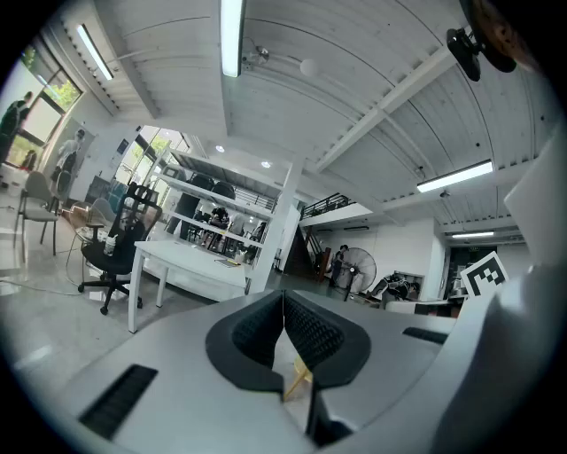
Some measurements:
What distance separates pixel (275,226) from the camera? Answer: approximately 7.9 feet
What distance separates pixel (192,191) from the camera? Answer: approximately 6.3 feet
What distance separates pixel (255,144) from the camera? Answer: approximately 8.3 feet
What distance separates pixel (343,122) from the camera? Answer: approximately 5.4 feet
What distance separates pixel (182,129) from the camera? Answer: approximately 7.2 feet
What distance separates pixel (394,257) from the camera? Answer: approximately 11.9 feet
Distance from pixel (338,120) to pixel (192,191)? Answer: approximately 8.4 feet
